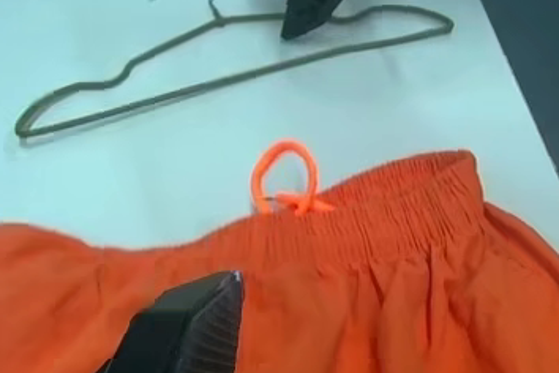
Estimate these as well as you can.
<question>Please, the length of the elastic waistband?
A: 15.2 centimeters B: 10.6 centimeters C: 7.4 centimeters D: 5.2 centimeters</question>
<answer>B: 10.6 centimeters</answer>
